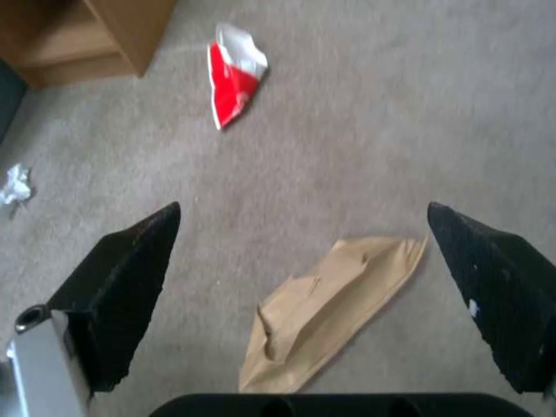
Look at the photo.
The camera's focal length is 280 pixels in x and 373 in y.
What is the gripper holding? nothing
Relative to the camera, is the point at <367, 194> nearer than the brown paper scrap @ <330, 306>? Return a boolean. False
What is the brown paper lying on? the grey carpet
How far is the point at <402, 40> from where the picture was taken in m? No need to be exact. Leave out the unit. 0.43
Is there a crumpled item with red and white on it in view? Yes, there is a crumpled red and white item.
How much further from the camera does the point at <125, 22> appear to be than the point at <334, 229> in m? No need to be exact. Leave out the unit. 0.25
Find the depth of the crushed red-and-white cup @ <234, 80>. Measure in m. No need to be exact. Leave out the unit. 0.48
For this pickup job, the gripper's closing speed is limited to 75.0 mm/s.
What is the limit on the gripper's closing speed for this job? The gripper's closing speed is limited to 75.0 mm/s.
